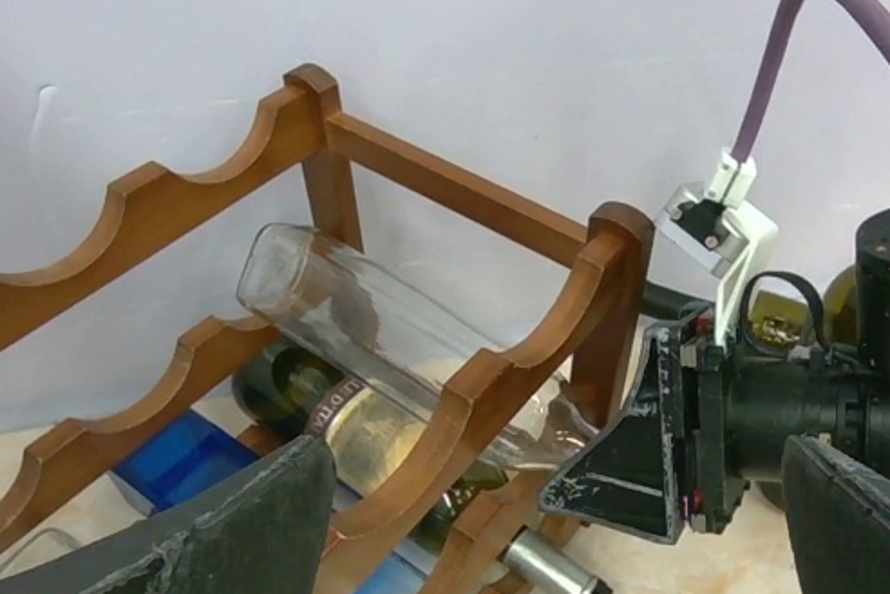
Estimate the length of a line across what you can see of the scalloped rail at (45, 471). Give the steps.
Actual span ≈ 3.5 cm
Edge pixels: (27, 445), (65, 500)
Apparent span = √((65 - 27)² + (500 - 445)²) = 67 px
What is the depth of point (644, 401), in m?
0.352
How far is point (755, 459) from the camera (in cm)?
33.8
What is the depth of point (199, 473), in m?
0.488
